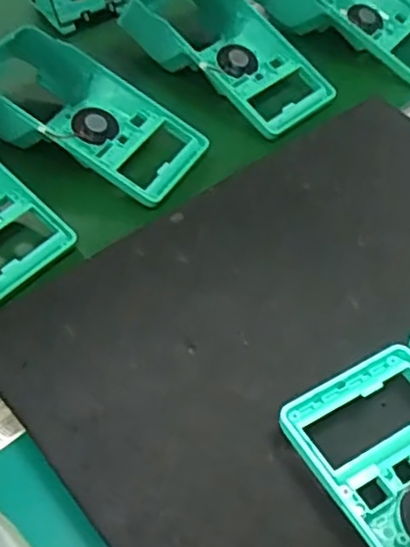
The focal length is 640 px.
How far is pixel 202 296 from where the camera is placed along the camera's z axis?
369 millimetres

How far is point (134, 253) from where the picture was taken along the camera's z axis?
0.39 m

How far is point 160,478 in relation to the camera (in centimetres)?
29.3

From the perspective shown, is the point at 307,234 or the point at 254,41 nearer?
the point at 307,234

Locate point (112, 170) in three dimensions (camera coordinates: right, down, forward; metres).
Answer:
(-0.065, -0.072, 0.464)

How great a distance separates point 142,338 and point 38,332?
5.7 cm

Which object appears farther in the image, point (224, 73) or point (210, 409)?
point (224, 73)

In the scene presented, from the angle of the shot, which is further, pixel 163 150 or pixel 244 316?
pixel 163 150

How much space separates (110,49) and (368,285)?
354mm

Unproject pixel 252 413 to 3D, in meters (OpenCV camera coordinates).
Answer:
(0.024, 0.072, 0.319)

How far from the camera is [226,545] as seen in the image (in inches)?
10.80

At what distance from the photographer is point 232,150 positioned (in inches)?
19.71

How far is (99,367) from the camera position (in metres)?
0.33

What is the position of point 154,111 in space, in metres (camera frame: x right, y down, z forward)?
(-0.038, -0.122, 0.501)

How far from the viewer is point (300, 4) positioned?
575mm

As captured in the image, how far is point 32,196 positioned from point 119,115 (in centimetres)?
11.2

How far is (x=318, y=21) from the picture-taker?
0.57 meters

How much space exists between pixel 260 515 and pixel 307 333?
0.354 ft

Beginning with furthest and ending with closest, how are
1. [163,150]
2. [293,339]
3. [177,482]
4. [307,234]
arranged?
[163,150] > [307,234] > [293,339] > [177,482]

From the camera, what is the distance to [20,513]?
1.033ft

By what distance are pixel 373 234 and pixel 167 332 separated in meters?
0.14

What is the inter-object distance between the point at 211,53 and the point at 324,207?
0.22 m

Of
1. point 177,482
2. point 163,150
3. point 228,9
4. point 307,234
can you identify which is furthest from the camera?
point 228,9
